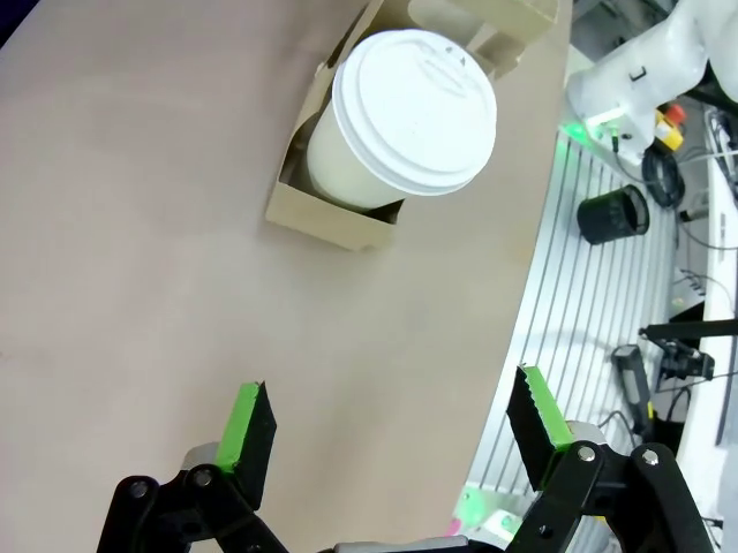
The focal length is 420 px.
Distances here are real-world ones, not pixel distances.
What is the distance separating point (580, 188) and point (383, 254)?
474 mm

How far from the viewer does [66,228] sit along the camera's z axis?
0.279 meters

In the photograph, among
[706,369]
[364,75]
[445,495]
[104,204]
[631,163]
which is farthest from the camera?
[631,163]

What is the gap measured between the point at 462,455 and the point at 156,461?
10.71 inches

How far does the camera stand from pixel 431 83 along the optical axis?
18.7cm

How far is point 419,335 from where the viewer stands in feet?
1.201

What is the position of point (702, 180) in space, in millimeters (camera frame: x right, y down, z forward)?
(814, -250, 765)

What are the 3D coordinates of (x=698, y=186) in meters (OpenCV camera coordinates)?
(0.794, -0.233, 0.766)

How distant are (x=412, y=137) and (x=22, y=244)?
1.057ft

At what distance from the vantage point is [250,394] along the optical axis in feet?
0.424

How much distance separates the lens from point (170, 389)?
294 millimetres

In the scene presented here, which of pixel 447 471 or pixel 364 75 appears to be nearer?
pixel 364 75

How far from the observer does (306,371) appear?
33.0 centimetres

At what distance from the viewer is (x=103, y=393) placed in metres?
0.275

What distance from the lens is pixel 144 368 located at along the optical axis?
11.40 inches

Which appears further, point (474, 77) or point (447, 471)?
point (447, 471)

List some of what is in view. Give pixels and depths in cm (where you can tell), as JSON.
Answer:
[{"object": "seated cup", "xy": [405, 114], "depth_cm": 18.3}, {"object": "carrier", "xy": [336, 218]}]

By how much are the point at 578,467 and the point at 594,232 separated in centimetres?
63.7
